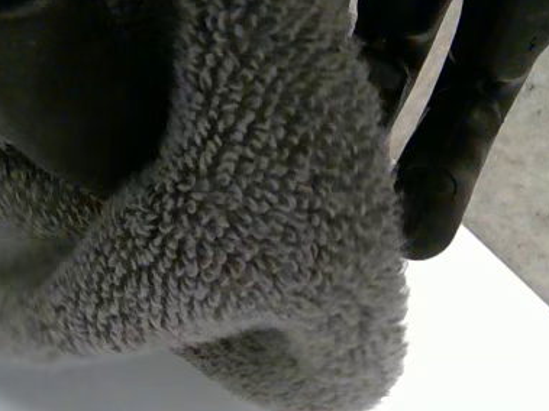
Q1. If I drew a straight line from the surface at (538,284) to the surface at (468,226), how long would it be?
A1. ~0.10 m

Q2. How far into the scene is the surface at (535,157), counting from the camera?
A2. The camera is 0.63 m from the surface at (535,157).

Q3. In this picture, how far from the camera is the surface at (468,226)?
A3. Roughly 0.66 m from the viewpoint.

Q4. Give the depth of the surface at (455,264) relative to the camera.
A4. The surface at (455,264) sits about 0.57 m away.

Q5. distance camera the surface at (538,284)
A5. Roughly 0.63 m from the viewpoint.

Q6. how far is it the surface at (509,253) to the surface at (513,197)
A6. Somewhere around 0.06 m.

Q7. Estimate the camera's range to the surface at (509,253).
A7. The camera is 0.64 m from the surface at (509,253).

